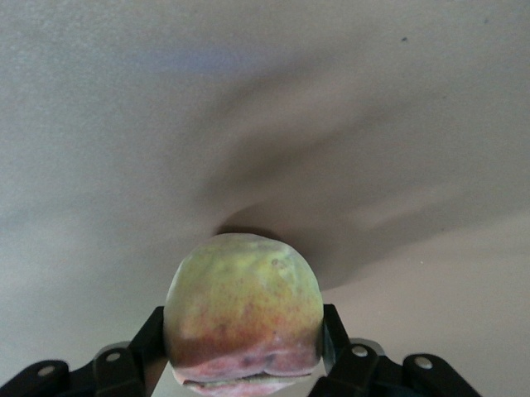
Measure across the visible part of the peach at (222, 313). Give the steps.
Physical size ~ 6.7 cm
Opposite edges: (164, 312), (322, 317)
Size in pixels = sqrt((322 - 164)**2 + (317 - 312)**2) = 158 px
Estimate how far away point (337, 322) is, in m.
0.134
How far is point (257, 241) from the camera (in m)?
0.143
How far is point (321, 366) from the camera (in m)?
0.231
